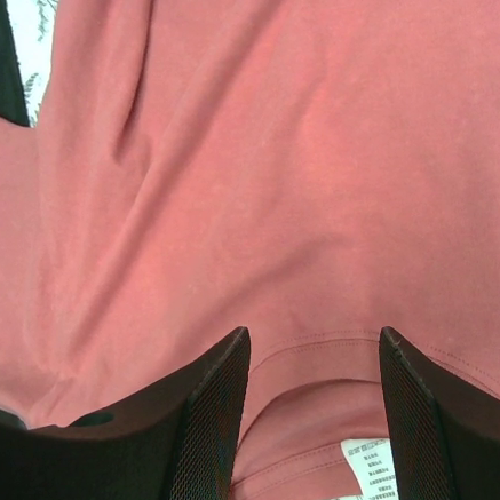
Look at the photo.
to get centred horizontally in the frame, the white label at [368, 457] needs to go left.
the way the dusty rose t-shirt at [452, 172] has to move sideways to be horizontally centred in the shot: left.
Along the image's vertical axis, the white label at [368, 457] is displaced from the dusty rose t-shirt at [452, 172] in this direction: down.
